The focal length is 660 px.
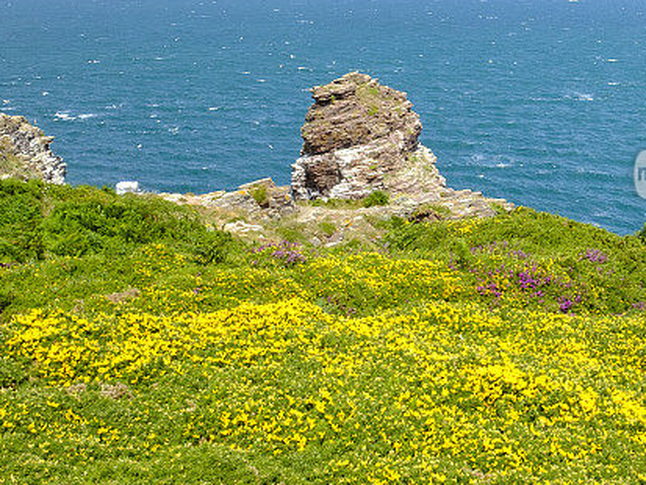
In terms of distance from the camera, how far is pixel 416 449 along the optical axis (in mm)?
14826

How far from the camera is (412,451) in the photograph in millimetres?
14787

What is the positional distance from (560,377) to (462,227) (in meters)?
14.1

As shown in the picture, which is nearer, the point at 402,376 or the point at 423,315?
the point at 402,376

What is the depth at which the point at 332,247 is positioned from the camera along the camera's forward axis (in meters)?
31.1

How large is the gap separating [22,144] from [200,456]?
55348 mm

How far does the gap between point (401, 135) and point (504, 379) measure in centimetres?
3442

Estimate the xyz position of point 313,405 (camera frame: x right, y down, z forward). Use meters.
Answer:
(-0.19, 3.82, 16.03)

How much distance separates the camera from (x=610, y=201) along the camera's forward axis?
77.5 m

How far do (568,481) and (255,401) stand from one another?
280 inches

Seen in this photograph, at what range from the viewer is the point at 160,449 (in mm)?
14845

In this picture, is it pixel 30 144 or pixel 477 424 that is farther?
pixel 30 144

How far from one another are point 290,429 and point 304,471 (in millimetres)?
1268

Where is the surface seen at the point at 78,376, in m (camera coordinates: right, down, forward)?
(-6.07, 3.29, 17.17)

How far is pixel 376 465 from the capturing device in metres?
14.2

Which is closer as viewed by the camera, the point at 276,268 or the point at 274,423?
the point at 274,423

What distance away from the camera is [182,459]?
562 inches

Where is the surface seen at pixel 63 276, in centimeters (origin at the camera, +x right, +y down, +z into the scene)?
(-930, 114, 2434)

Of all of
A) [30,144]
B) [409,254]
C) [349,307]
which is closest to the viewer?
[349,307]

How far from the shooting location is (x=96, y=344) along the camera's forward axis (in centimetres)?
1803

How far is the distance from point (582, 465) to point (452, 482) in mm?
3027

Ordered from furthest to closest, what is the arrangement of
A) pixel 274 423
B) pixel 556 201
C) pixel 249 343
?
pixel 556 201
pixel 249 343
pixel 274 423

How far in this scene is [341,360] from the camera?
1810cm
